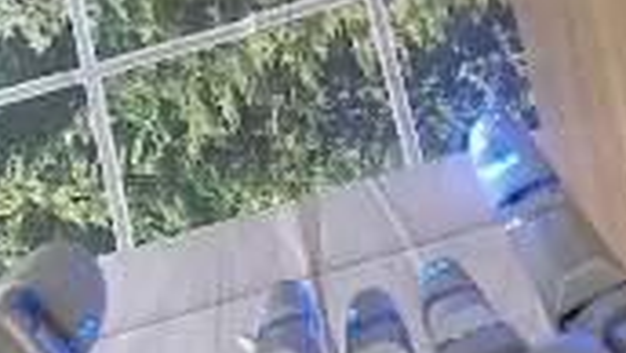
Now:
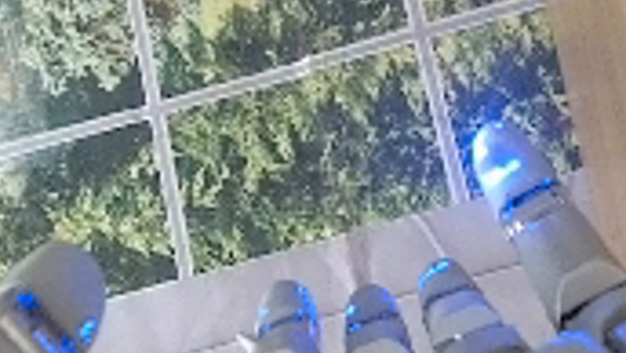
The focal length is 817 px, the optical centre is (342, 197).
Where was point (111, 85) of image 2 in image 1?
[41, 46]
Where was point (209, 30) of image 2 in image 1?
out of view
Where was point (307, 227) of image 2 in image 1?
[254, 194]
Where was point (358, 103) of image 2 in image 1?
[306, 63]
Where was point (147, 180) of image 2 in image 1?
[82, 147]
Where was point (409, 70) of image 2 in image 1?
[359, 28]
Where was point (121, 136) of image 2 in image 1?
[54, 100]
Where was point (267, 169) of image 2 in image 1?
[210, 133]
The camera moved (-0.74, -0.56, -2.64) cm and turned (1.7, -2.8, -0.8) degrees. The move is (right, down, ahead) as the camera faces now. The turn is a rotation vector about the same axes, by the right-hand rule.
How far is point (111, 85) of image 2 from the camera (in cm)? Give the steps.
Same point in image 1: (41, 46)
Lens distortion: small, but non-square pixels can throw off triangulation
Depth by eye ≈ 58.5 cm
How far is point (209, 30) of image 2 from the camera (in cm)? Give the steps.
Same point in image 1: out of view, so can't triangulate
Depth by eye ≈ 58.5 cm
